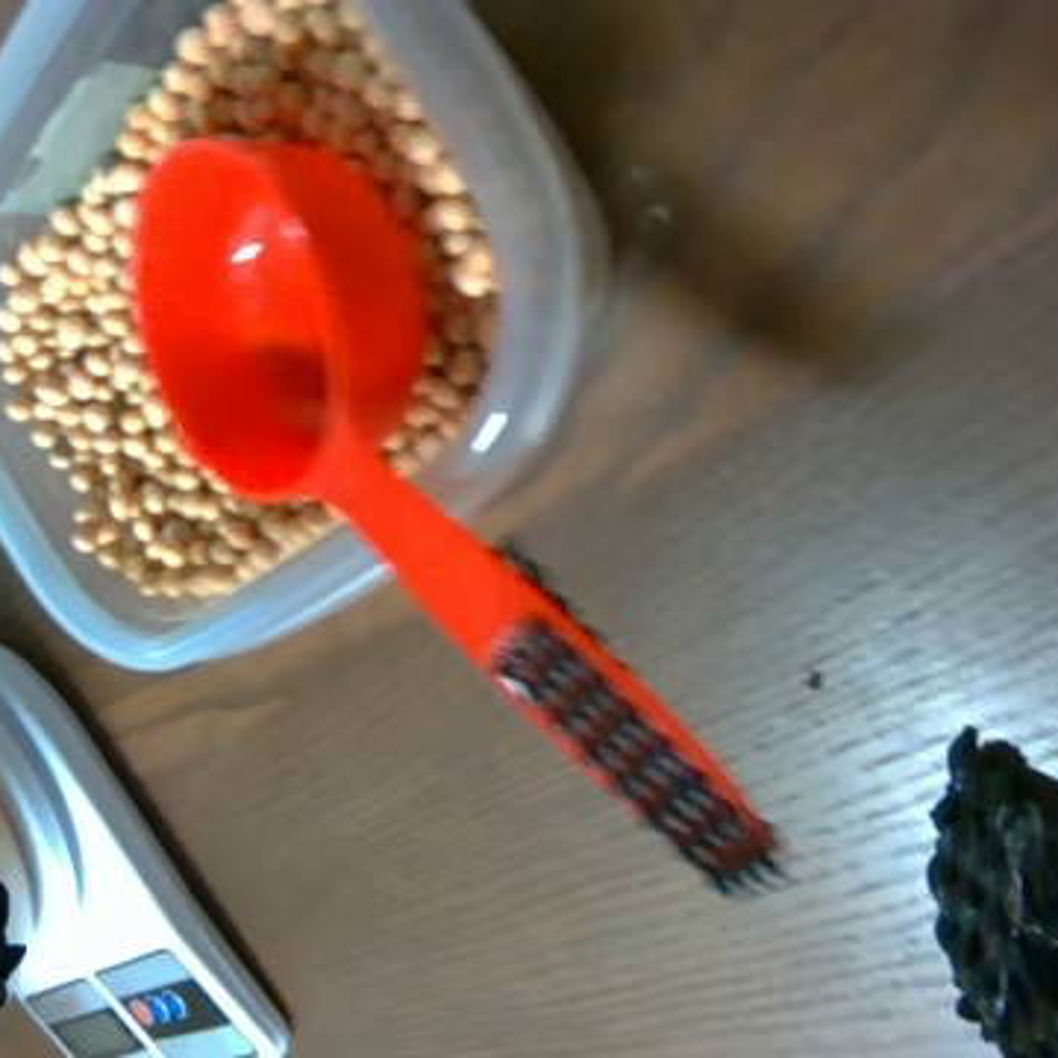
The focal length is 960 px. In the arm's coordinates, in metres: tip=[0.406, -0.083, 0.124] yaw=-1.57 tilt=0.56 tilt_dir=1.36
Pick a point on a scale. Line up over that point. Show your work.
Scale: at (133, 983)
Going straight down, the gripper lands at: (771, 520)
Offset right in the image ≈ -0.222 m
Offset up in the image ≈ -0.229 m
Image right, in the arm's axes = (cos(yaw), sin(yaw)) = (cos(-1.57), sin(-1.57)) = (0.001, -1.000)
Image up, in the arm's axes = (-sin(yaw), cos(yaw)) = (1.000, 0.001)
Move = offset right · image right + offset up · image up = -0.222 · (0.001, -1.000) + (-0.229) · (1.000, 0.001) = (-0.229, 0.222) m
Target = tip + move = (0.406, -0.083) + (-0.229, 0.222) = (0.177, 0.139) m
Length of the move = √((-0.229)² + 0.222²) = 0.319 m
Lined up before the move (within 0.02 m)? 0.319 ≥ 0.02, so no
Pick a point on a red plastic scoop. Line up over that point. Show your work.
Red plastic scoop: at (257, 368)
Going straight down, the gripper lands at: (771, 520)
Offset right in the image ≈ -0.091 m
Offset up in the image ≈ 0.033 m
Image right, in the arm's axes = (cos(yaw), sin(yaw)) = (cos(-1.57), sin(-1.57)) = (0.001, -1.000)
Image up, in the arm's axes = (-sin(yaw), cos(yaw)) = (1.000, 0.001)
Move = offset right · image right + offset up · image up = -0.091 · (0.001, -1.000) + 0.033 · (1.000, 0.001) = (0.033, 0.091) m
Target = tip + move = (0.406, -0.083) + (0.033, 0.091) = (0.439, 0.008) m
Length of the move = √(0.033² + 0.091²) = 0.097 m
Lined up before the move (within 0.02 m)? 0.097 ≥ 0.02, so no
